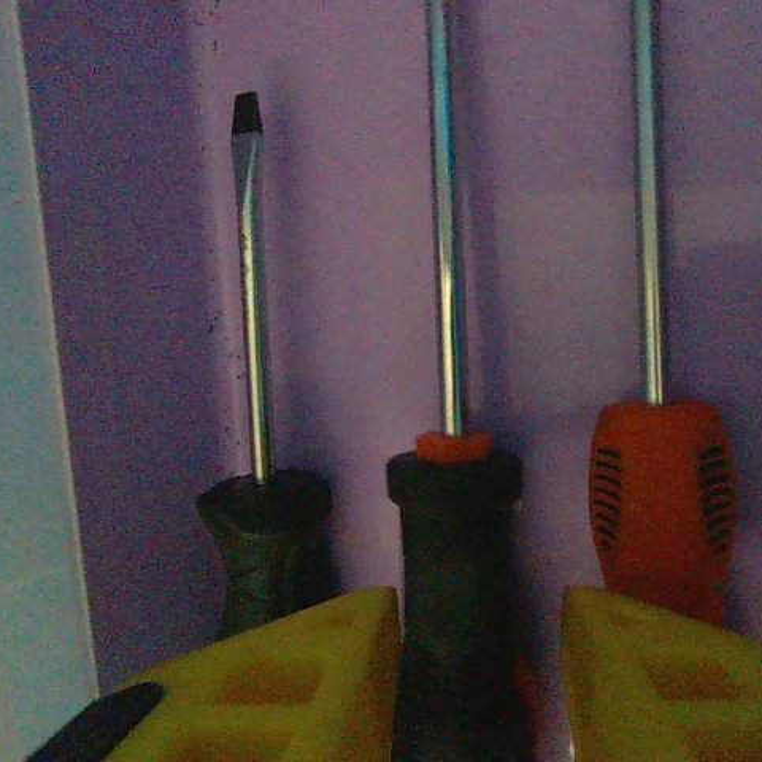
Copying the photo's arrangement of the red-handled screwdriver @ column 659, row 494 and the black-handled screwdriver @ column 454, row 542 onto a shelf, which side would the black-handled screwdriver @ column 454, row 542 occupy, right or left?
left
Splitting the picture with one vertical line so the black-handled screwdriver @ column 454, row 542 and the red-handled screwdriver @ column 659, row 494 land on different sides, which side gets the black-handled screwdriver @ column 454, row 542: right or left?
left
